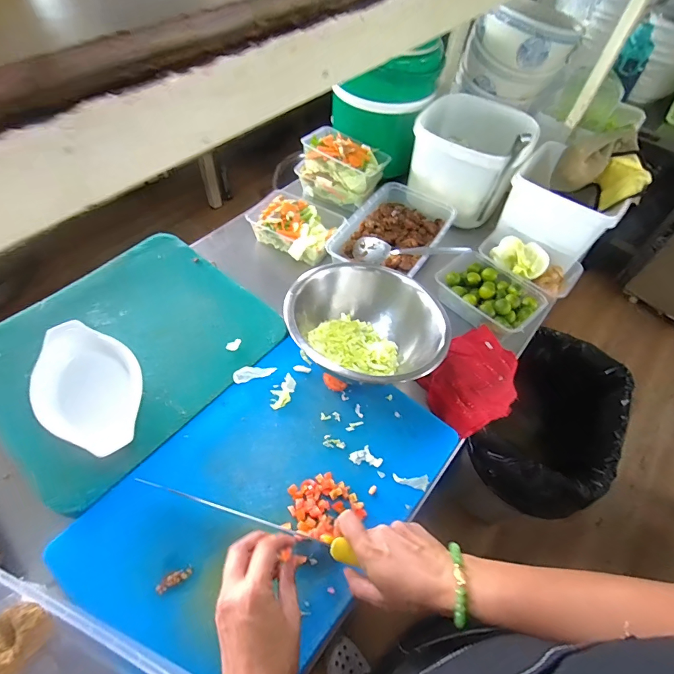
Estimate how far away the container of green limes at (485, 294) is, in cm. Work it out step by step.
Edge pixels: (441, 268), (531, 322)
Real size across the view ≈ 18.9 cm
Size in the image = sqrt((531 - 441)^2 + (322 - 268)^2) = 105 px
Focal length ≈ 390 px
Distance = focal length * real size / size in the image = 390 * 18.9 / 105 = 70.2 cm
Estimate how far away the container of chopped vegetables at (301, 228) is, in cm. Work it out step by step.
Edge pixels: (245, 214), (325, 255)
Real size across the view ≈ 17.8 cm
Size in the image = sqrt((325 - 245)^2 + (255 - 214)^2) = 90 px
Distance = focal length * real size / size in the image = 390 * 17.8 / 90 = 77.1 cm
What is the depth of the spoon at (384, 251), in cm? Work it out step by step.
Edge pixels: (352, 250), (471, 251)
Real size across the view ≈ 21.5 cm
Size in the image = sqrt((471 - 352)^2 + (251 - 250)^2) = 119 px
Distance = focal length * real size / size in the image = 390 * 21.5 / 119 = 70.5 cm
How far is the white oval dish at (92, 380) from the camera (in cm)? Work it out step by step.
Edge pixels: (85, 324), (86, 451)
Real size across the view ≈ 17.6 cm
Size in the image = sqrt((86 - 85)^2 + (451 - 324)^2) = 127 px
Distance = focal length * real size / size in the image = 390 * 17.6 / 127 = 54.0 cm
